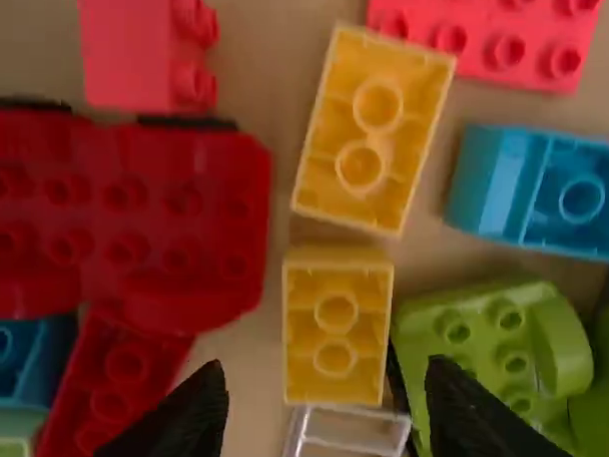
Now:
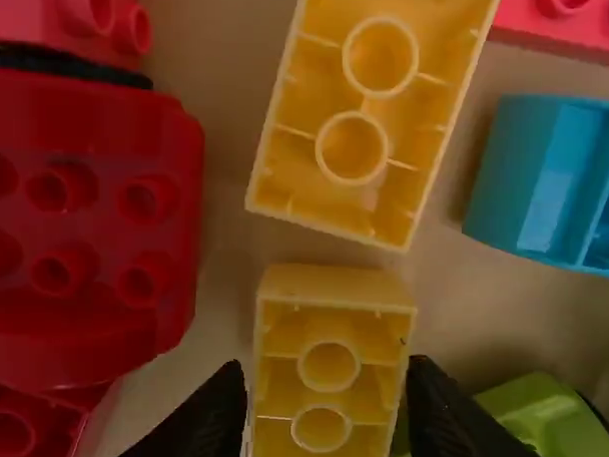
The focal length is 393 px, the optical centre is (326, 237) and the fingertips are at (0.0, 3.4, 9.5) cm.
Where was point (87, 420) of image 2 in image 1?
[185, 357]
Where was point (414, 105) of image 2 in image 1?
[401, 137]
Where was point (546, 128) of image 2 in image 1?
[495, 149]
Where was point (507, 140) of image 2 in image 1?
[471, 156]
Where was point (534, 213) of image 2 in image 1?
[489, 208]
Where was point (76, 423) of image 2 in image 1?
[176, 361]
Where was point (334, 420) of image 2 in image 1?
[342, 354]
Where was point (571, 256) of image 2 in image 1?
[515, 236]
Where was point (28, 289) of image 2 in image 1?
[157, 268]
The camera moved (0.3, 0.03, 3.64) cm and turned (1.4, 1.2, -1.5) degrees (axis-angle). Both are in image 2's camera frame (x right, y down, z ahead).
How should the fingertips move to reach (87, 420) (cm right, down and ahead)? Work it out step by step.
In image 1: (185, 357)
Lens distortion: small
Without the rotation = (185, 357) rotated by (-1.4, -1.2, 1.5) degrees = (171, 365)
Shift in x = 171 - 87 = 84 px
Pixels from centre = 171 - 326 = -155 px
Depth = (focal length * move right - pixels from centre * move ahead) / shift = (393 * 0.3 - (-155) * 3.64) / 84 = (117.9 - (-564.2)) / 84 = 682.1 / 84 = 8.1 cm
Right of the camera = (x - centre x) * depth / focal length = (87 - 326) * 8.1 / 393 = -4.9 cm
Down from the camera = (y - centre y) * depth / focal length = (420 - 237) * 8.1 / 393 = 3.8 cm
From the fingertips = (right, down, depth) - fingertips = (-4.9, 3.8, 8.1) - (0.0, 3.4, 9.5) = (-4.9, 0.4, -1.4) cm
Is that point where the fingertips would close? no
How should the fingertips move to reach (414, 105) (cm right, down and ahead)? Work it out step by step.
In image 1: (401, 137)
Lens distortion: small
Without the rotation = (401, 137) rotated by (-1.4, -1.2, 1.5) degrees = (395, 149)
Shift in y = 149 - 105 = 44 px
Pixels from centre = 149 - 237 = -88 px
Depth = (focal length * move down - pixels from centre * move ahead) / shift = (393 * 0.03 - (-88) * 3.64) / 44 = (11.79 - (-320.32)) / 44 = 332.11 / 44 = 7.5 cm
Right of the camera = (x - centre x) * depth / focal length = (414 - 326) * 7.5 / 393 = 1.7 cm
Down from the camera = (y - centre y) * depth / focal length = (105 - 237) * 7.5 / 393 = -2.5 cm
From the fingertips = (right, down, depth) - fingertips = (1.7, -2.5, 7.5) - (0.0, 3.4, 9.5) = (1.7, -5.9, -2.0) cm
Is that point where the fingertips would close? no
